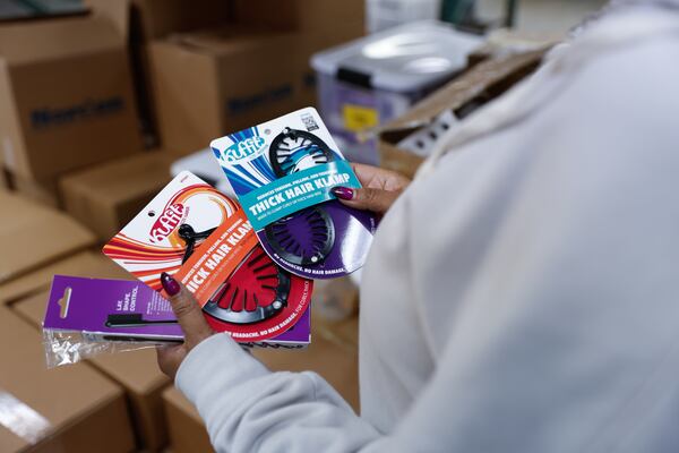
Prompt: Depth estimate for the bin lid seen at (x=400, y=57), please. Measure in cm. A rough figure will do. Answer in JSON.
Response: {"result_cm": 214}

